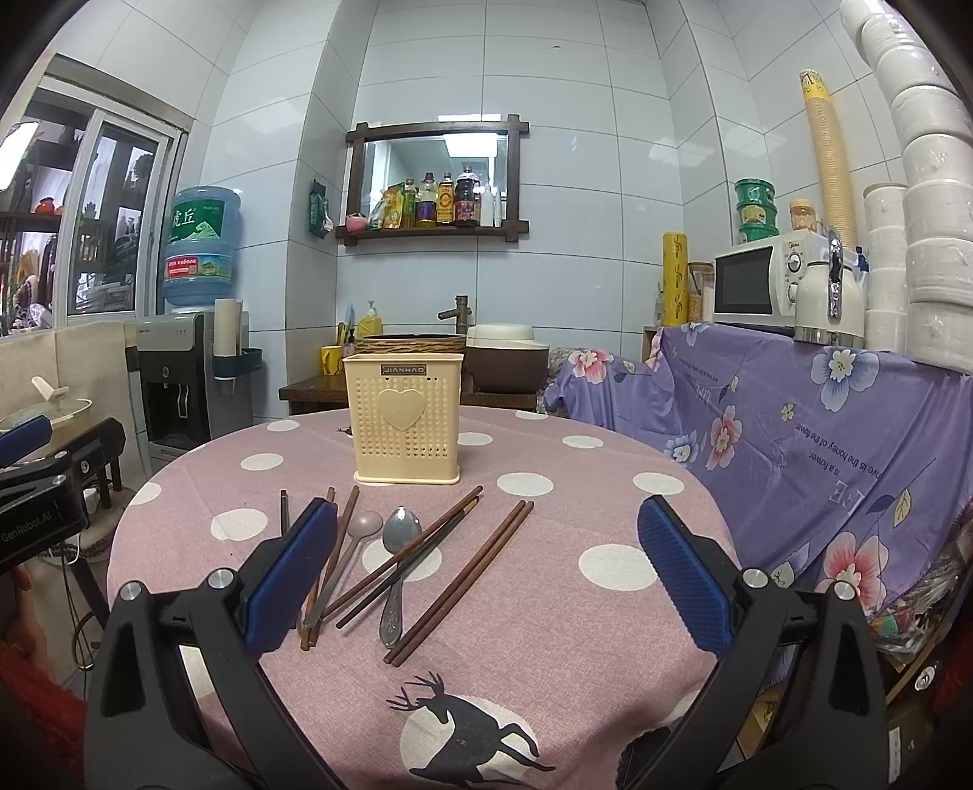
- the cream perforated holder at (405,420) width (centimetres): 13
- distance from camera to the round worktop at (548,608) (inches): 9
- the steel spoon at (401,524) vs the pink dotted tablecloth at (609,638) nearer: pink dotted tablecloth
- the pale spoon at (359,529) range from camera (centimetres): 32
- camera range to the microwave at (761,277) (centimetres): 76
